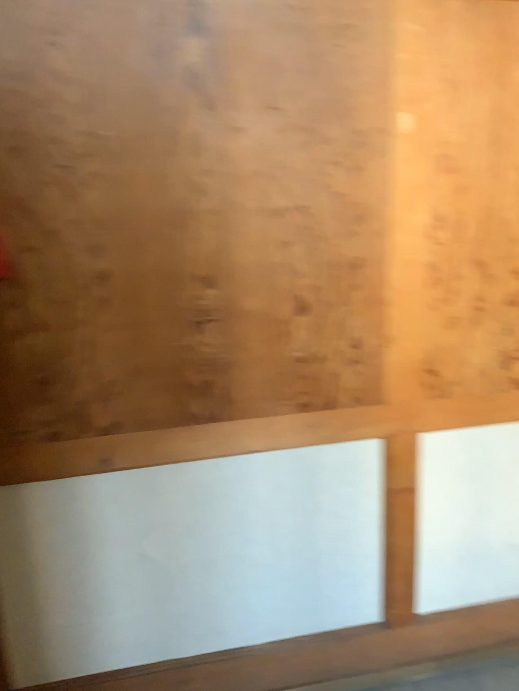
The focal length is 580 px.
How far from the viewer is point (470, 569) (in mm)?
1966

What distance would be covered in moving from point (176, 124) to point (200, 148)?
0.27 feet

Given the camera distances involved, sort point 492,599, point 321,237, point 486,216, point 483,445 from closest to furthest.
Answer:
point 321,237, point 486,216, point 483,445, point 492,599

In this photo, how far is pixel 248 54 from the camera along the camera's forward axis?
1.44 meters

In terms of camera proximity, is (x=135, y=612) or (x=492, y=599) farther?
(x=492, y=599)

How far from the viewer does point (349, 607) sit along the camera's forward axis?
1.89 meters

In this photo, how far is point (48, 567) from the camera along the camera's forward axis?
5.39ft

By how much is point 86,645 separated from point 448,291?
1502mm

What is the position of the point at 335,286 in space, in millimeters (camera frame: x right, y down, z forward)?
(215, -145, 1612)

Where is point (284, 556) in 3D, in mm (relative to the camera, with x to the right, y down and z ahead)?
(79, 682, 1797)

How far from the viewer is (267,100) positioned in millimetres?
1469

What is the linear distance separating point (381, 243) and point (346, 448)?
24.6 inches

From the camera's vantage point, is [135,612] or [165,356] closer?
[165,356]

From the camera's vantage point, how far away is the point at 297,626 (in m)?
1.86

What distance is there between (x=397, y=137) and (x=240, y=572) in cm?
136

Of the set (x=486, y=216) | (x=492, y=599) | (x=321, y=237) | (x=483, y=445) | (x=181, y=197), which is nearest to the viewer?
(x=181, y=197)

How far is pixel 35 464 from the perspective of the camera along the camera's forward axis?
155 cm

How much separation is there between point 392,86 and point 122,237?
2.69ft

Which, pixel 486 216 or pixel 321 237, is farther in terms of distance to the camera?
pixel 486 216

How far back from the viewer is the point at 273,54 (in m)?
1.45

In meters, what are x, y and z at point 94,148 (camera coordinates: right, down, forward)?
(-0.40, -0.46, 1.41)

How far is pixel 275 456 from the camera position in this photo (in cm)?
172

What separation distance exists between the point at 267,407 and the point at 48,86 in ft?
3.27
